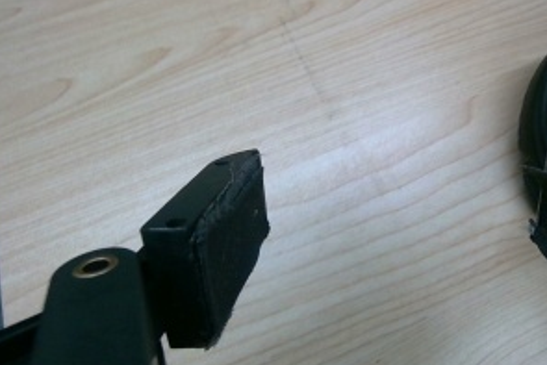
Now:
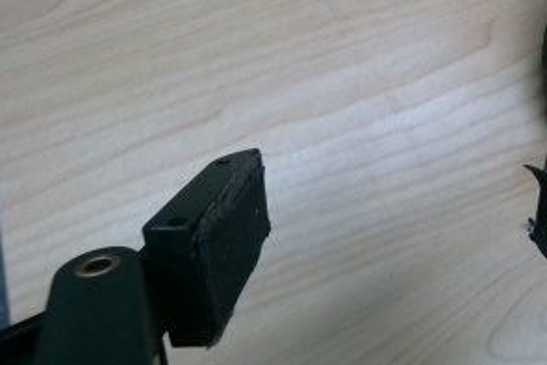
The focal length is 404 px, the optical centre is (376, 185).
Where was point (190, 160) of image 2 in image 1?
hidden
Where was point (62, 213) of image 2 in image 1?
hidden
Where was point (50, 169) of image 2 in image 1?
[52, 261]
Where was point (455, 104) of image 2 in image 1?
[437, 185]
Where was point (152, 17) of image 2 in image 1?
[150, 104]
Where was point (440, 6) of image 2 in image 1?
[422, 85]
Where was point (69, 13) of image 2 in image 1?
[72, 103]
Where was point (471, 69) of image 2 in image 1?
[453, 148]
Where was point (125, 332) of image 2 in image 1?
on the gripper
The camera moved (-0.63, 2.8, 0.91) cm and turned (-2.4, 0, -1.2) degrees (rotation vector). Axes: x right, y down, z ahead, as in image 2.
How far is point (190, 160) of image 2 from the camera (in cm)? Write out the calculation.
Same point in image 1: hidden, so can't triangulate
Depth ≈ 16.2 cm
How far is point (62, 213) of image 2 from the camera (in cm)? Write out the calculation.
Same point in image 1: hidden, so can't triangulate
Depth ≈ 15.2 cm
